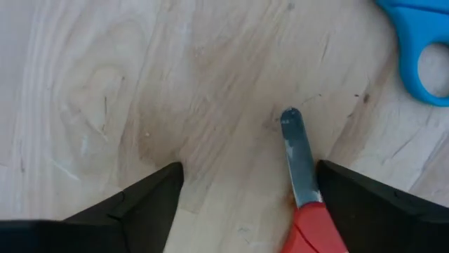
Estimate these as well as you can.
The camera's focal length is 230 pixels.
To line up with the thin steel blade seen at 299,158, the gripper must shift right.
For the TCP to aim directly at the blue scissors seen at 418,16, the required in-plane correction is 2.3 inches to the right and 2.6 inches up.
Seen from the camera, the blue scissors seen at 418,16 lies at a depth of 3.1 inches.
